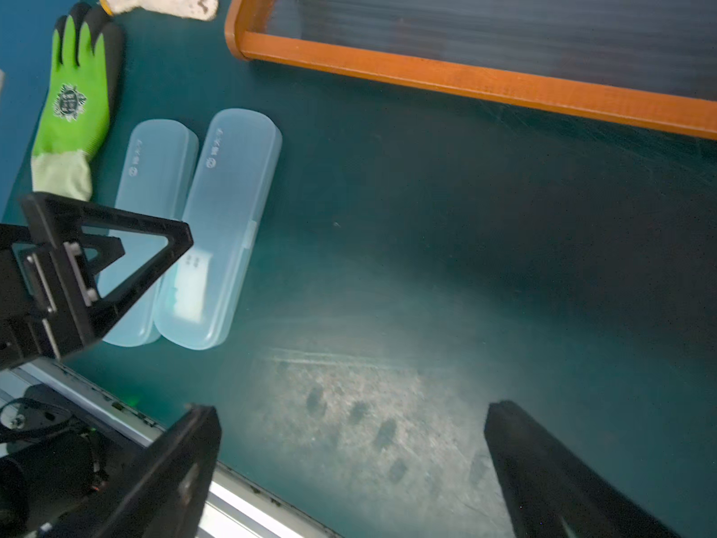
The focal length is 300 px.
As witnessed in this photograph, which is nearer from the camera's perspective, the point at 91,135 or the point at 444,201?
the point at 444,201

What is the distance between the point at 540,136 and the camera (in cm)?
25.3

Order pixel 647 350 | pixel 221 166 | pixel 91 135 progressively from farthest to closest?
pixel 91 135 → pixel 221 166 → pixel 647 350

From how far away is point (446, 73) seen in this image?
0.810 ft

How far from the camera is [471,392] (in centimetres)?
24.4

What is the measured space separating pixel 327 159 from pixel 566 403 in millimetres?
267

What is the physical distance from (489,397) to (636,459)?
0.10 metres

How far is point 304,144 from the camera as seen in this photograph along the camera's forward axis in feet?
0.95

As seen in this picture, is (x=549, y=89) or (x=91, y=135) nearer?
(x=549, y=89)

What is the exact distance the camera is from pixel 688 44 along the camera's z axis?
232mm

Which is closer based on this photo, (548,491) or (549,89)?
(548,491)

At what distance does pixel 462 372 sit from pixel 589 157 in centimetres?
18.8

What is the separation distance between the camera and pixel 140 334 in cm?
29.2

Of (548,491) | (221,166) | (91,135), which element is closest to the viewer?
(548,491)

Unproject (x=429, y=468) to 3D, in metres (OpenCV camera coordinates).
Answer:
(0.055, 0.145, 0.244)

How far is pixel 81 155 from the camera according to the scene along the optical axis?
1.063 ft

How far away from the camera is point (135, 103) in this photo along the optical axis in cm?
33.6

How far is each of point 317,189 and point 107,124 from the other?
0.27 metres

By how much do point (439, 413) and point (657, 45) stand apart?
1.026ft

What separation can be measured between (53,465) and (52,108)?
14.46 inches

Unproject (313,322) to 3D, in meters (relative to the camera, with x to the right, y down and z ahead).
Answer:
(-0.041, 0.044, 0.270)

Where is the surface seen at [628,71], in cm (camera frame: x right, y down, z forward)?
(20.8, -14.3, 23.8)

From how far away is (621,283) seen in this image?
9.18 inches
